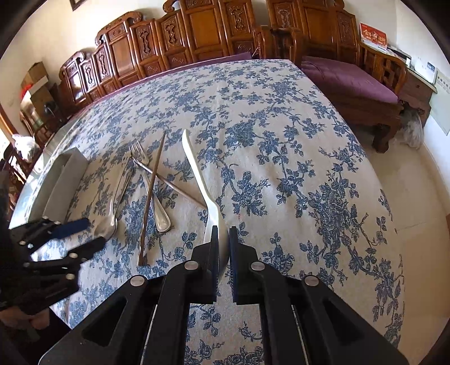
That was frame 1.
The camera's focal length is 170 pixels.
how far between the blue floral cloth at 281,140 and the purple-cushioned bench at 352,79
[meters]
About 0.760 m
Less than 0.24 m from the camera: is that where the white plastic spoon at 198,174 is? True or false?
True
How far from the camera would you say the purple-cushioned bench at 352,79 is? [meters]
About 0.527 m
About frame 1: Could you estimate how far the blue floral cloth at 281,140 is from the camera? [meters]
About 0.235 m
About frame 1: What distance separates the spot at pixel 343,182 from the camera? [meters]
About 0.180 m
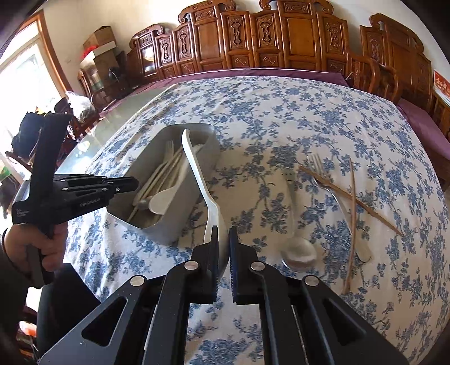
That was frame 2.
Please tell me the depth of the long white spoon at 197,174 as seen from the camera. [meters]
About 0.162 m
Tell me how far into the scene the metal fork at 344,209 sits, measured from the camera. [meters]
About 0.199 m
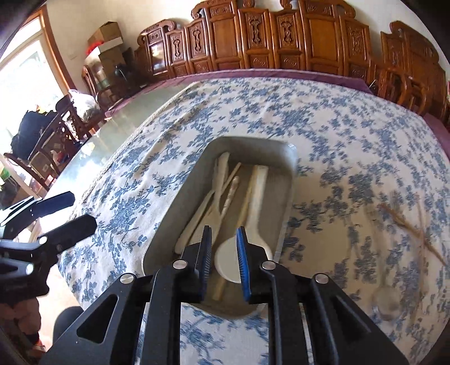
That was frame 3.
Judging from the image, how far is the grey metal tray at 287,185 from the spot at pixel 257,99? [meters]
About 0.298 m
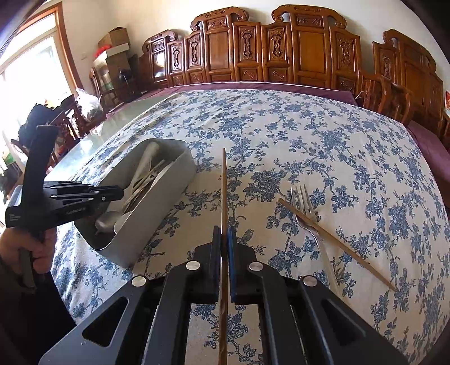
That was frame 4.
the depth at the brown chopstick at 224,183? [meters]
About 0.177 m
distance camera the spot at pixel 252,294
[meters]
About 0.064 m
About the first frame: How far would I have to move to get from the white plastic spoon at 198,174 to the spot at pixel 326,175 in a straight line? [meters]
About 0.155 m
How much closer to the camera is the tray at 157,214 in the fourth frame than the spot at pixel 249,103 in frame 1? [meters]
0.087 m
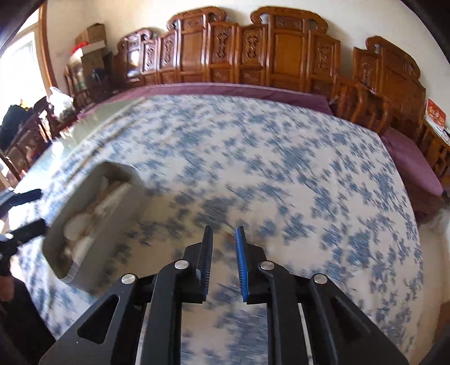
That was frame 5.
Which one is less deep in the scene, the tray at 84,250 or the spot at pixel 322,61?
The tray at 84,250
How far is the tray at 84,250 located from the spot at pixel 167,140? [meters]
About 0.300 m
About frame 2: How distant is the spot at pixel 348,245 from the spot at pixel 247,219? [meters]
About 0.142 m
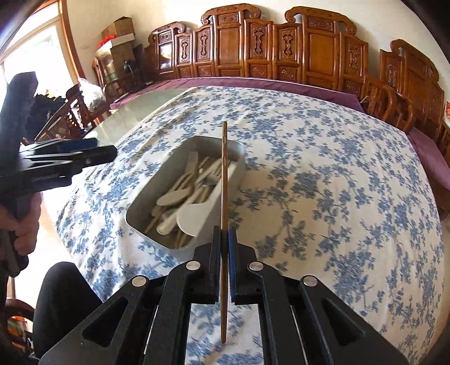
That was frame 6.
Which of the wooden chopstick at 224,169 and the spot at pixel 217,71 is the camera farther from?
The spot at pixel 217,71
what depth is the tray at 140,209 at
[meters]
About 0.251 m
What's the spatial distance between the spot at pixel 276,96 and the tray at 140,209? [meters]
About 0.567 m
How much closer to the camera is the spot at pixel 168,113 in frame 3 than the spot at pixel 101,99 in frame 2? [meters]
0.780 m
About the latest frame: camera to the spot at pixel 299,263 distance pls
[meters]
About 0.203 m
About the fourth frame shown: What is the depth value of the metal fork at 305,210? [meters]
About 0.205 m
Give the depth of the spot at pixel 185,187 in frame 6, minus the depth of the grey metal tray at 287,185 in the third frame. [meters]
0.080 m
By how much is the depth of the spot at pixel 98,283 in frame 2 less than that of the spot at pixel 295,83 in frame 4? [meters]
0.757 m
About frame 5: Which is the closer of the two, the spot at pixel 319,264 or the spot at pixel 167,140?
The spot at pixel 319,264
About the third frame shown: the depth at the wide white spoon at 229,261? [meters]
About 0.160 m
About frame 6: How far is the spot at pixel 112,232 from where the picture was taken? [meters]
About 0.267 m
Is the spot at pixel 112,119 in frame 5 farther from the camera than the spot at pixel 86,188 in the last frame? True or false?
True
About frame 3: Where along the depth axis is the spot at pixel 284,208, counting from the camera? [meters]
About 0.212 m
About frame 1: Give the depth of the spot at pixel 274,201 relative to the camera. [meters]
About 0.184 m
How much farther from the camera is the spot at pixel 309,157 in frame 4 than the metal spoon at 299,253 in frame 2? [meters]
0.090 m
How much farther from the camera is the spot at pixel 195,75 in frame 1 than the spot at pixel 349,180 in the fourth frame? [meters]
0.252 m
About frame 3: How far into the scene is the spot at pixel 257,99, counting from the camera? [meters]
About 0.413 m
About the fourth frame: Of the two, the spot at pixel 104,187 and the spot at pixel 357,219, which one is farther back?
The spot at pixel 104,187
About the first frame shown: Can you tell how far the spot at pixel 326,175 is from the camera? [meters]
About 0.191 m
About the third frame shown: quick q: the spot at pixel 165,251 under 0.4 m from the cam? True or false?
True
